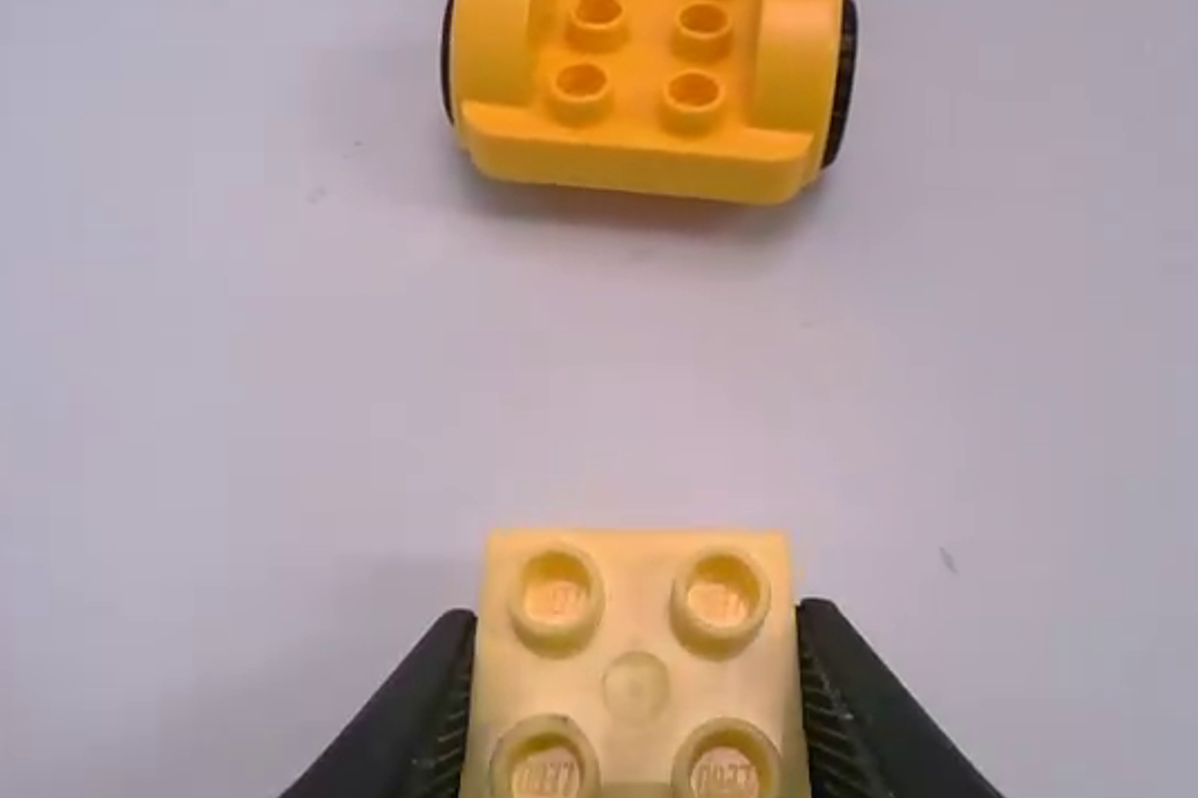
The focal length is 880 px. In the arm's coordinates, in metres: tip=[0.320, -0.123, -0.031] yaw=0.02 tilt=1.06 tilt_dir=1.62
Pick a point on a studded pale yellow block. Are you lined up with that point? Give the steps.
Studded pale yellow block: pixel (633, 687)
Where the gripper would land, going straight down: (645, 655)
Offset right in the picture: about 0.000 m
Offset up in the picture: about -0.005 m
Picture right, in the arm's axes = (cos(yaw), sin(yaw)) = (cos(0.02), sin(0.02)) = (1.000, 0.020)
Picture up, in the arm's axes = (-sin(yaw), cos(yaw)) = (-0.020, 1.000)
Move = offset right * picture right + offset up * picture up = 0.000 * (1.000, 0.020) + (-0.005) * (-0.020, 1.000) = (0.000, -0.005) m
Goal = tip + move = (0.320, -0.123) + (0.000, -0.005) = (0.320, -0.128) m
Distance to move = sqrt(0.000^2 + (-0.005)^2) = 0.005 m
Lined up (within 0.02 m)? 0.005 < 0.02, so yes
